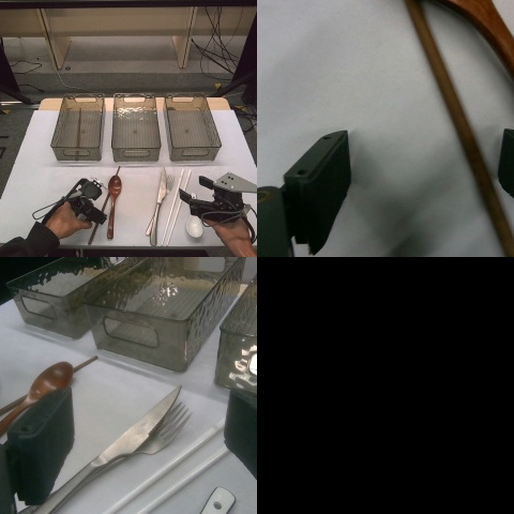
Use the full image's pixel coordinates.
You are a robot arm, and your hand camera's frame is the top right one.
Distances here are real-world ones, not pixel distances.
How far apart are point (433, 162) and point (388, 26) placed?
6.4 cm

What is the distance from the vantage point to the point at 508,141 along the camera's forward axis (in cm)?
8.1

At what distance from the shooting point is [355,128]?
0.106 metres

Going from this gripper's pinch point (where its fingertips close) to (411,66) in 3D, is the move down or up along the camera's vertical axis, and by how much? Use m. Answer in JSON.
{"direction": "up", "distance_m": 0.035}

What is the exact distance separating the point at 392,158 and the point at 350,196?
0.026 metres

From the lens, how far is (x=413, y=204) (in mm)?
105

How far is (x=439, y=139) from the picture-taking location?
0.103 meters

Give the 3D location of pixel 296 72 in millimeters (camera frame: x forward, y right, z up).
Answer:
(108, -40, 25)

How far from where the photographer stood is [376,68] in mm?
104

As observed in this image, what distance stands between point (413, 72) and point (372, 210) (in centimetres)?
6.5

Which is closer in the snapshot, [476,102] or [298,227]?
[298,227]

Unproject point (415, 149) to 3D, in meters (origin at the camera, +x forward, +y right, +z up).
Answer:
(0.104, 0.014, -0.009)

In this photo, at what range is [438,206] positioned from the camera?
4.09 inches

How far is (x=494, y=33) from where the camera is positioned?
90mm

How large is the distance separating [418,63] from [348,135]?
0.147 ft

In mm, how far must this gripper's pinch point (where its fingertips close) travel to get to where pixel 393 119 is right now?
21

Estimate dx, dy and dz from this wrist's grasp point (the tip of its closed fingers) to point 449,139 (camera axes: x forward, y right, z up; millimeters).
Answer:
(-10, 9, 2)

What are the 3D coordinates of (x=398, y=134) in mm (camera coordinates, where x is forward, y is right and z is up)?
(104, 6, -3)

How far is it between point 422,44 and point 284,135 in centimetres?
7.4

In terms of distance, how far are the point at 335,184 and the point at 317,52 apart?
61 millimetres

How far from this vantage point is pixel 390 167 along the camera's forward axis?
0.346 feet

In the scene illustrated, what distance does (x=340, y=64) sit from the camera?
0.106 meters

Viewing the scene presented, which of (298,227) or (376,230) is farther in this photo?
(376,230)

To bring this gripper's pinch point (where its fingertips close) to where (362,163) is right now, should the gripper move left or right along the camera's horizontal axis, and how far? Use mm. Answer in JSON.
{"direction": "left", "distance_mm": 30}

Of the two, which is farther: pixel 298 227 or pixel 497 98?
pixel 497 98
